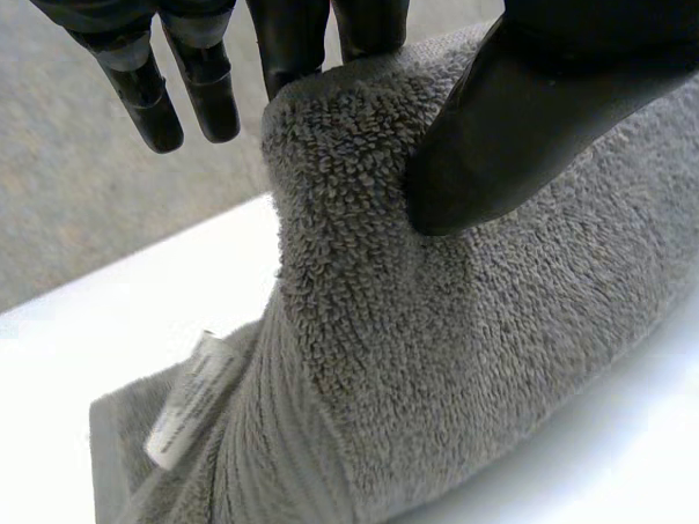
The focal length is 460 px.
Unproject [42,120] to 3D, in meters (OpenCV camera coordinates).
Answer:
(-0.404, -0.186, 0.598)

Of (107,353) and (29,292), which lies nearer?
(107,353)

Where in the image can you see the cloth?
[446, 323]

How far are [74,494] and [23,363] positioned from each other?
238mm

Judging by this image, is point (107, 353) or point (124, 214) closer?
point (107, 353)

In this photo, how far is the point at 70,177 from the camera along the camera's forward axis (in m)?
0.630

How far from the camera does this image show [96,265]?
2.204 ft

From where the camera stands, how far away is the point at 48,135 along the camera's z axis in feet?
1.985

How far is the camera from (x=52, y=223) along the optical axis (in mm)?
632

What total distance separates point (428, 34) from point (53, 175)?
70.9cm

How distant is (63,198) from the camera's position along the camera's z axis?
0.631 meters

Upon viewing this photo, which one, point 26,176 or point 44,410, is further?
point 26,176

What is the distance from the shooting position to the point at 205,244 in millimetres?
634

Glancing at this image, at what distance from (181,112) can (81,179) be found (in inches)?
6.73

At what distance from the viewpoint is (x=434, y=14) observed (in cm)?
89.1

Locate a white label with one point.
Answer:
(190, 397)

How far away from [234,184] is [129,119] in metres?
0.180

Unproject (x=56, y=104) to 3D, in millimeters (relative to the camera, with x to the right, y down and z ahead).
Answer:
(-388, -208, 602)

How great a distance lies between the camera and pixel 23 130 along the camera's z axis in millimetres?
590
